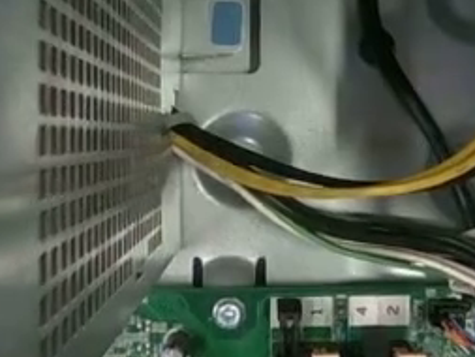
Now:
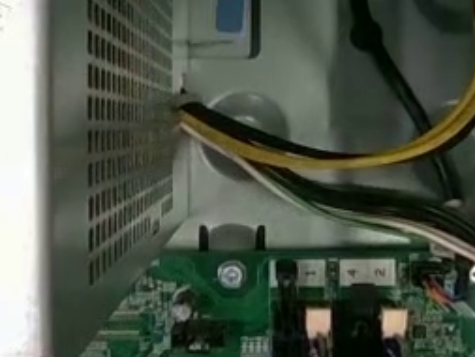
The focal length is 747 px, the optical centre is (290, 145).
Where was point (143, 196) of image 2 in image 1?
[122, 237]
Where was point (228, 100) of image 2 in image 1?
[224, 120]
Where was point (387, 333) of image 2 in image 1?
out of view
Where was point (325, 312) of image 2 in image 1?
out of view
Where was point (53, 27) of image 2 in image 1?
out of view
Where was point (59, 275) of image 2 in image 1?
out of view
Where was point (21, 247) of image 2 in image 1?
out of view
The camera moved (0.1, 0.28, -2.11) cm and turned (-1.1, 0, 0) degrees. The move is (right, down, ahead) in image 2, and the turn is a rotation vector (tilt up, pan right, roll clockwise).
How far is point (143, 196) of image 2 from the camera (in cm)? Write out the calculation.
Match in image 1: (122, 237)
Lens distortion: small
Without the rotation = (122, 237) rotated by (1.1, 0, 0) degrees = (122, 222)
Parallax in y = 222 - 196 = 26 px
Pixels from centre = 222 - 145 = 77 px
Depth = (focal length * move down - pixels from centre * move ahead) / parallax = (747 * 0.28 - 77 * (-2.11)) / 26 = (209.16 - (-162.47)) / 26 = 371.63 / 26 = 14.3 cm
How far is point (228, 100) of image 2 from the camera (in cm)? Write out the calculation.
Match in image 1: (224, 120)
Lens distortion: small
Without the rotation = (224, 120) rotated by (1.1, 0, 0) degrees = (224, 106)
Parallax in y = 106 - 100 = 6 px, too small to triangulate
Depth ~ 22.8 cm
